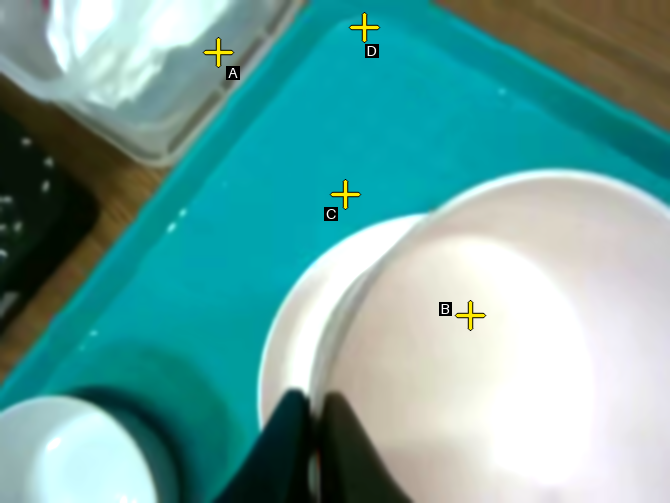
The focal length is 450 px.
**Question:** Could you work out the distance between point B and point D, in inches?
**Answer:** approximately 8.9 in

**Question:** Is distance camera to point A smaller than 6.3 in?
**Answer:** no

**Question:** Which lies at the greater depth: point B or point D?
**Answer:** point D

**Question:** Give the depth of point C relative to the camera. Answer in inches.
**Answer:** approximately 10.8 in

